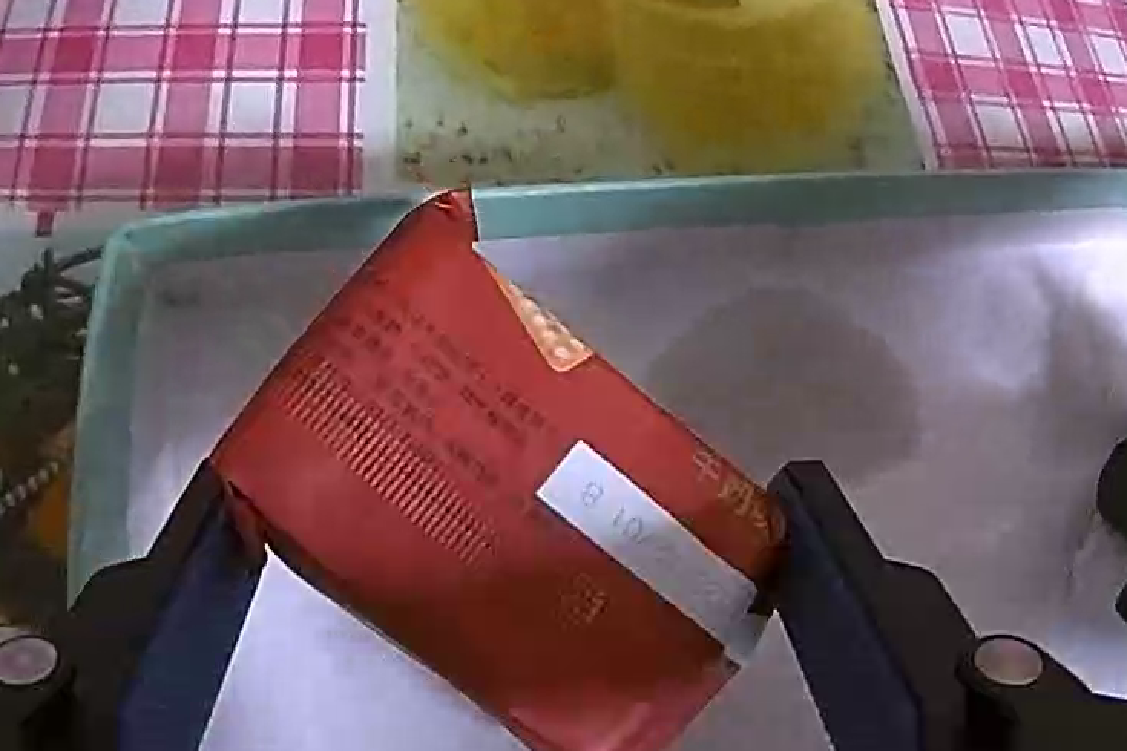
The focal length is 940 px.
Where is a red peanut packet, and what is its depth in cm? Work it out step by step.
Position in the image: (436, 451)
Edges: (385, 633), (631, 385)
Apparent size = √((631 - 385)² + (633 - 385)²) = 349 px
True size ≈ 3.9 cm
Distance from the camera = focal length · true size / apparent size = 940 · 3.9 / 349 = 10.5 cm
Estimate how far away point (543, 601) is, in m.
0.099
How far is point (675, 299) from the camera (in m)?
0.168
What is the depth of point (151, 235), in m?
0.136
